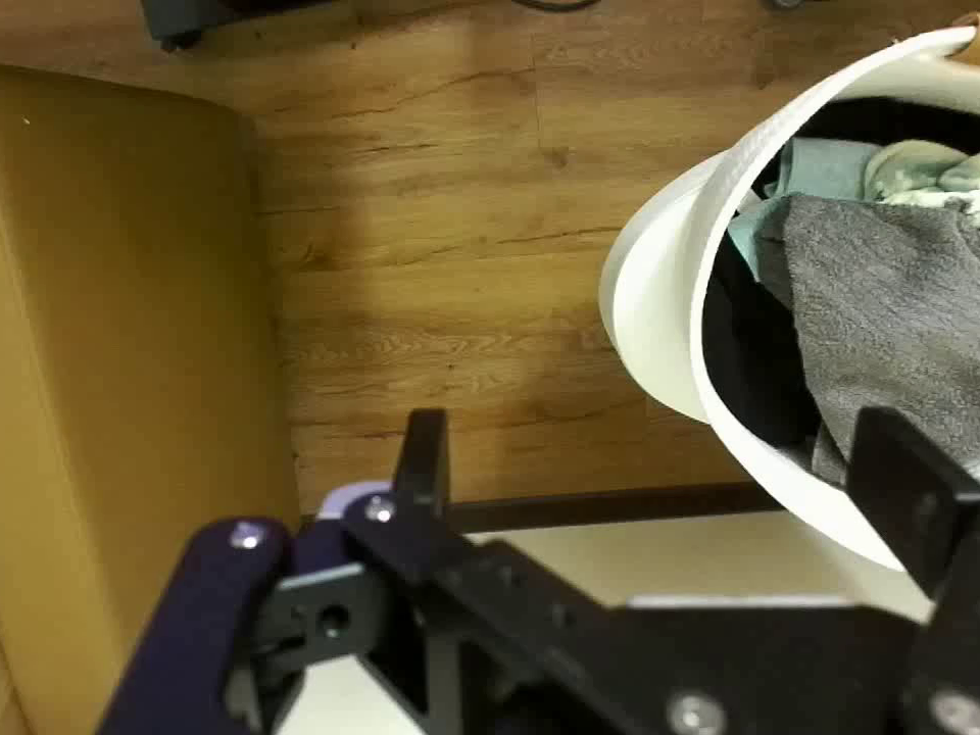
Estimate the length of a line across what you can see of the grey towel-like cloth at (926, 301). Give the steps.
Real size ≈ 22.1 cm
Edges: (901, 207), (969, 459)
Apparent size = sqrt((969 - 901)^2 + (459 - 207)^2) = 261 px
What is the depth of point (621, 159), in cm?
126.4
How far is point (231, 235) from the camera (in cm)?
110.8
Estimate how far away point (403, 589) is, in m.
0.10
